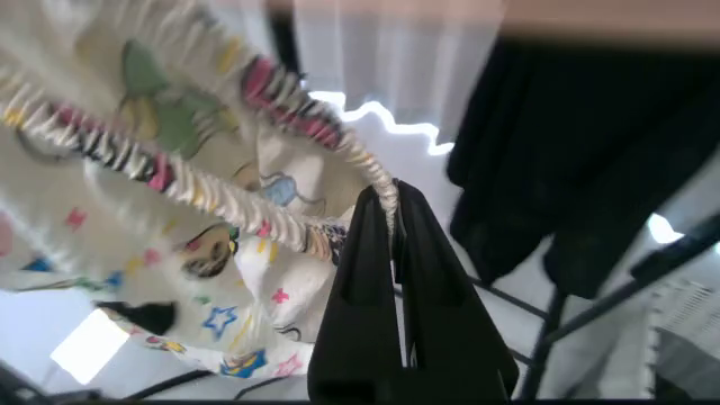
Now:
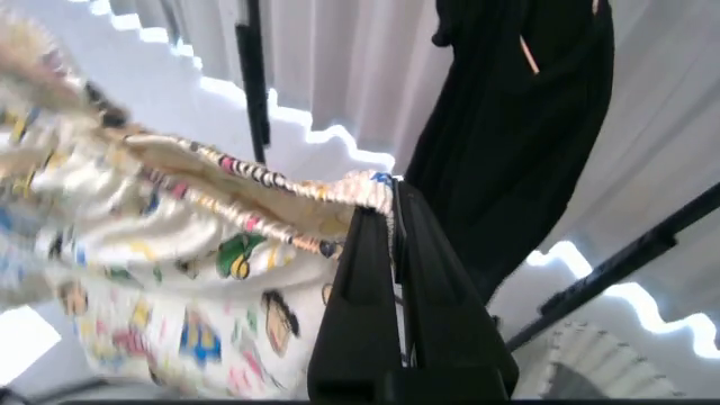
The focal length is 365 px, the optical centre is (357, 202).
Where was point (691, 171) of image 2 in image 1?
out of view
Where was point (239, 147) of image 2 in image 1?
hidden
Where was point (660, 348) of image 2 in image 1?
out of view
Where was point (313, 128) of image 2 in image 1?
[346, 108]
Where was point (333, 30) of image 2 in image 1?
[357, 0]
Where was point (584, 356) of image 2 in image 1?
[686, 317]
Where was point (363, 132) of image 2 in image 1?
[399, 102]
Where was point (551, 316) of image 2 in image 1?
[644, 280]
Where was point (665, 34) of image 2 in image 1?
out of view
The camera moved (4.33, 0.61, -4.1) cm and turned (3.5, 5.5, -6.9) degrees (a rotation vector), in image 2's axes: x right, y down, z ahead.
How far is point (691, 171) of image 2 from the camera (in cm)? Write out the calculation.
Match in image 1: out of view, so can't triangulate
Depth ≈ 93.9 cm
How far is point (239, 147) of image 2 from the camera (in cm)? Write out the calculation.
Match in image 1: hidden, so can't triangulate
Depth ≈ 142.4 cm
